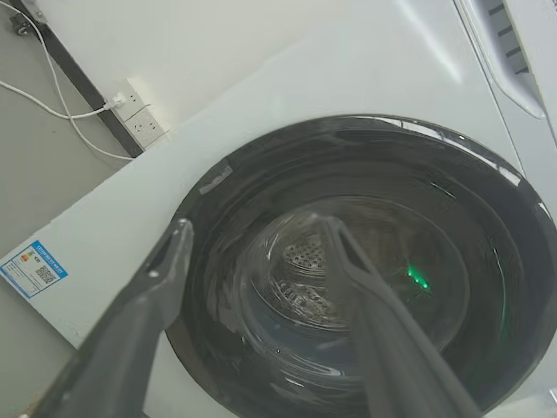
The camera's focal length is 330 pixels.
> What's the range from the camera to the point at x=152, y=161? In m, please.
0.407 meters.
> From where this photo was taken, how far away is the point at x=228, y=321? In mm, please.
467 millimeters.
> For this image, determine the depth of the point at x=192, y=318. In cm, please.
44.6 centimeters.
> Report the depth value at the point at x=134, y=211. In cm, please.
43.6 centimeters.
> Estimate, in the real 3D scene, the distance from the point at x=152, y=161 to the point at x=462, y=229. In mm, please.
381 millimeters.
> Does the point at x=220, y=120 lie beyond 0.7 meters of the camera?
No.
